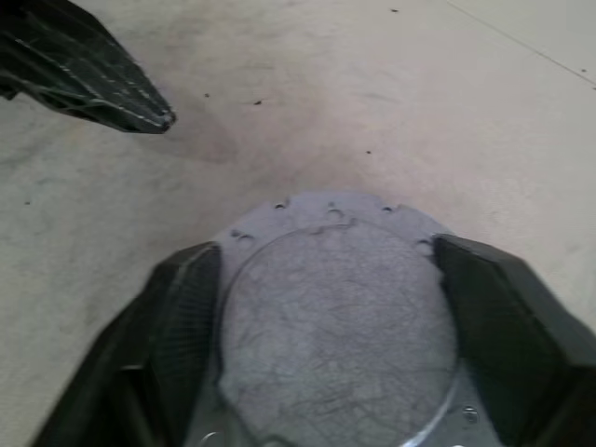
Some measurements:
Input: I want the one farther from the camera, the surface at <303, 128> or the surface at <115, 269>.
Output: the surface at <303, 128>
Input: What's farther from the viewpoint: the surface at <243, 431> or the surface at <175, 230>?
Output: the surface at <175, 230>
Input: Please report the distance between the lens and the surface at <373, 100>. No need to be exact.
Output: 141 mm
Input: Length of the straight line joining the surface at <478, 131> and the surface at <373, 100>? No need to be exact.
Output: 40 mm
Input: Pick the nearer of the surface at <478, 131> and the surface at <231, 377>.
Output: the surface at <231, 377>
Input: How far apart, point to point, are the surface at <175, 230> and the surface at <243, 431>? No need to be exact.
Output: 53 mm
Input: dist the surface at <303, 128> to the surface at <115, 269>? No need to be exact.
Output: 76 mm
